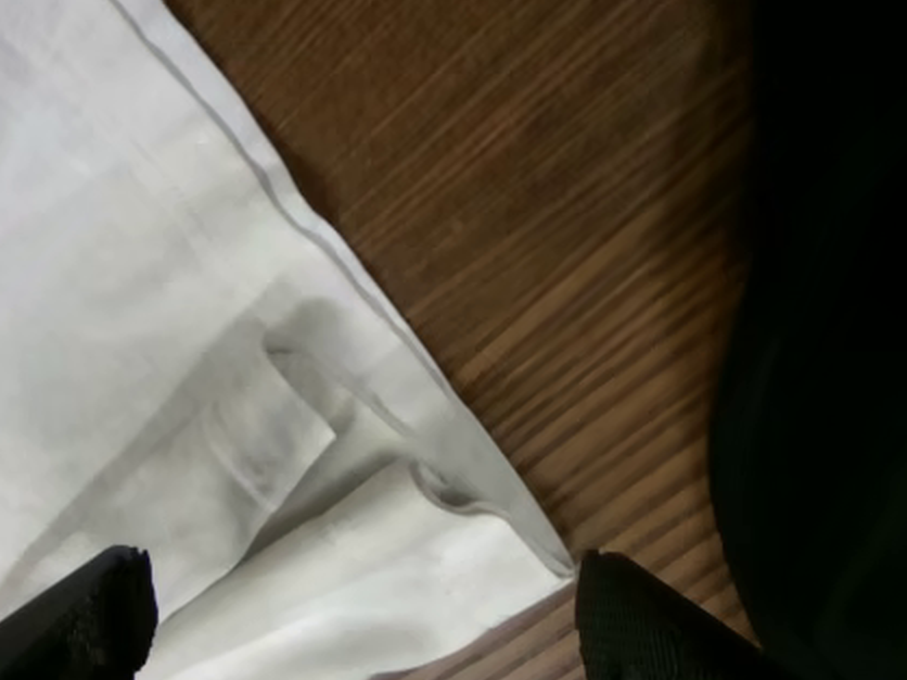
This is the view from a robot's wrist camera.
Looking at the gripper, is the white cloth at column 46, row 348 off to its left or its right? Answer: left
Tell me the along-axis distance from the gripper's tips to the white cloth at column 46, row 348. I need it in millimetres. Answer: 99
